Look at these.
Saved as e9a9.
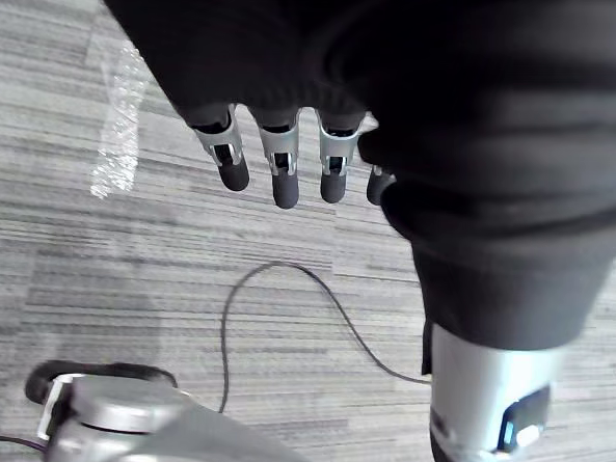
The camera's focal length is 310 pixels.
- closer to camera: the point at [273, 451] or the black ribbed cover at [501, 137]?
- The black ribbed cover at [501, 137].
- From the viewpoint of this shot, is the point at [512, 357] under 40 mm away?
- Nope.
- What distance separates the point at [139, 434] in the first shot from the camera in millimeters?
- 231 mm.
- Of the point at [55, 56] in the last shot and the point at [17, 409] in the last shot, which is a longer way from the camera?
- The point at [55, 56] in the last shot.
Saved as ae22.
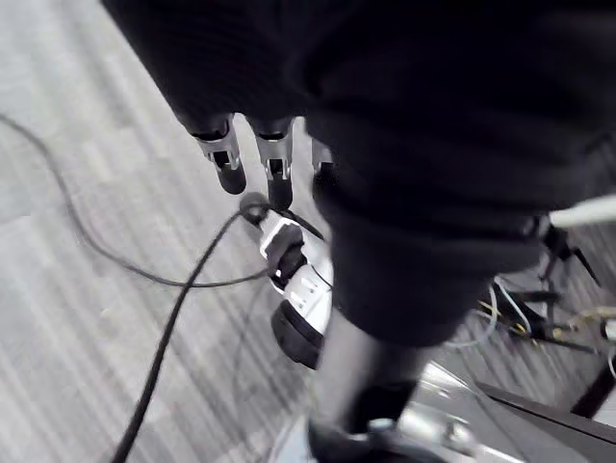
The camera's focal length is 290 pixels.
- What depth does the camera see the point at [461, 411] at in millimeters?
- 197 mm.
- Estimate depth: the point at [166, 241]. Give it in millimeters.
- 516 mm.
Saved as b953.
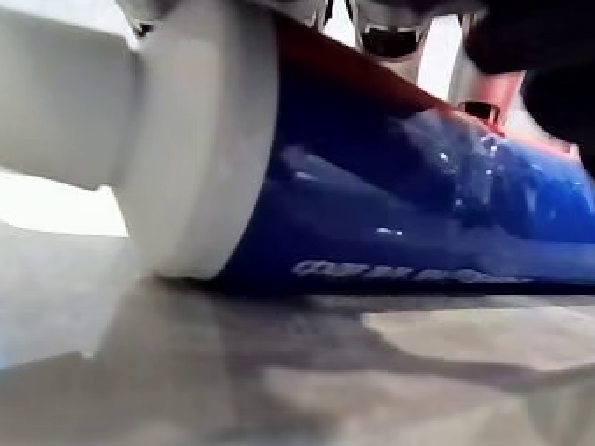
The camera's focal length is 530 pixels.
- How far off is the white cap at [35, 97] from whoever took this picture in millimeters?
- 69 mm.
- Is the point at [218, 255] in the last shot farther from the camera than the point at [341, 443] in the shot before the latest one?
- Nope.
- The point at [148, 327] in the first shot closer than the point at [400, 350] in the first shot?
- Yep.
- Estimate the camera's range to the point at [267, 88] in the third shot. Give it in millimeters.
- 66 mm.
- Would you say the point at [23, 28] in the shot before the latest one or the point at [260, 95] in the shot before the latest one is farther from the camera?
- The point at [23, 28] in the shot before the latest one.
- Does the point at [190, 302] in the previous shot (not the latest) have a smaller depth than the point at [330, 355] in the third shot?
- Nope.
